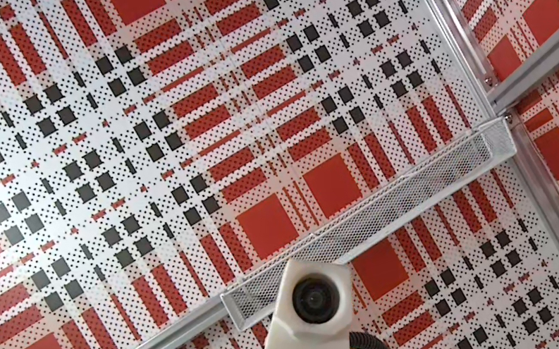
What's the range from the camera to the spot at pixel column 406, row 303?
Roughly 0.695 m.
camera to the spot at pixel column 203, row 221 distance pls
Roughly 0.730 m.
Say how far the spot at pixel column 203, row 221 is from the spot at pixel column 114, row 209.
Roughly 0.125 m.
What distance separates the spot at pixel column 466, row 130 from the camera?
Roughly 0.746 m.
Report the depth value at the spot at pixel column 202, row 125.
Roughly 0.758 m.
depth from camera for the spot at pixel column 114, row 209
Roughly 0.737 m.
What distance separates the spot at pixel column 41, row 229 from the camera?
Roughly 0.735 m.
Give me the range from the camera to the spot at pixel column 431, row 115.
Roughly 0.752 m.
